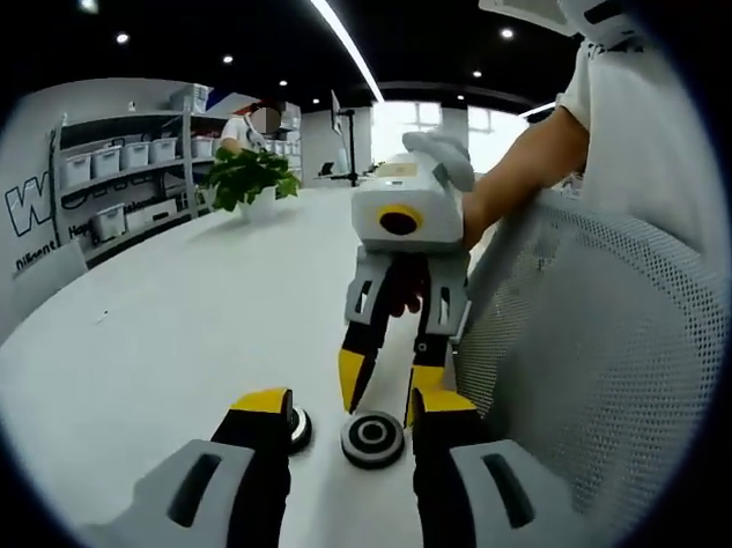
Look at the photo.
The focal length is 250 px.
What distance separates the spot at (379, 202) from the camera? About 5.5 inches from the camera.
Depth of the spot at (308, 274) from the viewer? About 16.2 inches.
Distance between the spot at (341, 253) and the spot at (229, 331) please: Approximately 11.3 inches.
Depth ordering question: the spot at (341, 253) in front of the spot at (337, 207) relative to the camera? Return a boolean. True
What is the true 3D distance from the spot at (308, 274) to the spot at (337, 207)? roughly 27.1 inches
